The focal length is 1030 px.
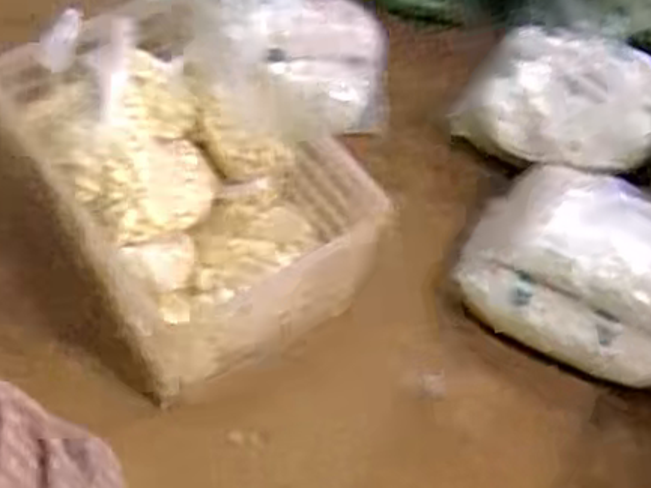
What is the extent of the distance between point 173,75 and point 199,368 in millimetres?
420

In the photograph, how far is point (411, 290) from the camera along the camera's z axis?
4.664ft

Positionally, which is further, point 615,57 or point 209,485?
point 615,57

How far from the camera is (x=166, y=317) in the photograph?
1.220 m

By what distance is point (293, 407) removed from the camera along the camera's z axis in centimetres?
131.5

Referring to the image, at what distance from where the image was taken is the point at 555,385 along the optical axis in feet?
4.697

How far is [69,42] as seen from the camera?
50.98 inches

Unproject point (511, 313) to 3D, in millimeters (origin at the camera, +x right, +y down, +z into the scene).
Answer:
(233, 86, 1376)

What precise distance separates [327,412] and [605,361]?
362 mm

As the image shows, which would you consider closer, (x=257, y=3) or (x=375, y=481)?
(x=375, y=481)

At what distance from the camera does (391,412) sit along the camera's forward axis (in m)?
1.346

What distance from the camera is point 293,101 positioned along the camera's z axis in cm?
145.5

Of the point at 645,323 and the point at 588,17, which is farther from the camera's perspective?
the point at 588,17

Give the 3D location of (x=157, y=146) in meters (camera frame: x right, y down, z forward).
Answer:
(-0.222, -0.129, 1.339)

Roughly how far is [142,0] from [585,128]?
0.639 meters

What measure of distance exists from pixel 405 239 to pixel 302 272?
0.234m

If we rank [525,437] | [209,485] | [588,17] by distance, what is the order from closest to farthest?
[209,485]
[525,437]
[588,17]

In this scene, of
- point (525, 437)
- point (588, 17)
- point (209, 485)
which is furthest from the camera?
point (588, 17)

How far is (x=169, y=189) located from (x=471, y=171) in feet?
1.537

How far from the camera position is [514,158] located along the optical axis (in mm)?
1503

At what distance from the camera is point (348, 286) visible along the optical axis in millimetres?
1301

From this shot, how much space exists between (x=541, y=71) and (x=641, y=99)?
132mm

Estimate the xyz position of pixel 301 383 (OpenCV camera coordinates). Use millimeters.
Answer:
(-34, 176, 1329)
